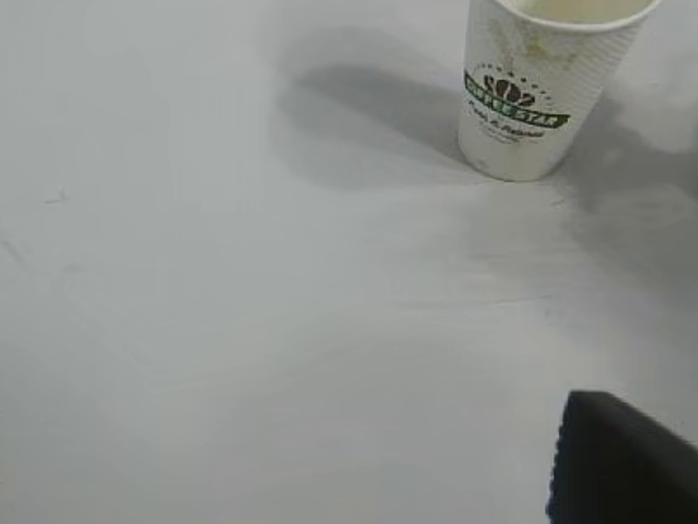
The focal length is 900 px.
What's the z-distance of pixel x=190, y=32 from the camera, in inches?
20.9 inches, roughly.
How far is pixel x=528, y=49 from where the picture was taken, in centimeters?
It's 38.8 centimeters away.
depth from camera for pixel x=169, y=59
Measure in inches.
I'd say 20.3 inches.
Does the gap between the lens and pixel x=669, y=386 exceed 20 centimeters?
yes
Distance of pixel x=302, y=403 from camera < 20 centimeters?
no
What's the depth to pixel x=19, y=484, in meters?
Close to 0.364 meters.
